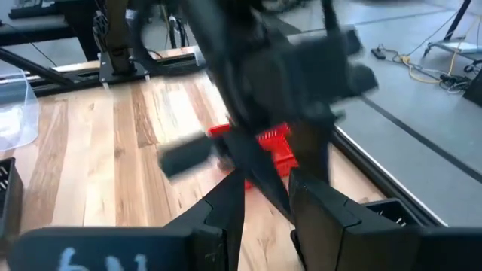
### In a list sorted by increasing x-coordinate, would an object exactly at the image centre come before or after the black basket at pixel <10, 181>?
after

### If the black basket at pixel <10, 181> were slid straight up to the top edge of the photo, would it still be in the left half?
yes

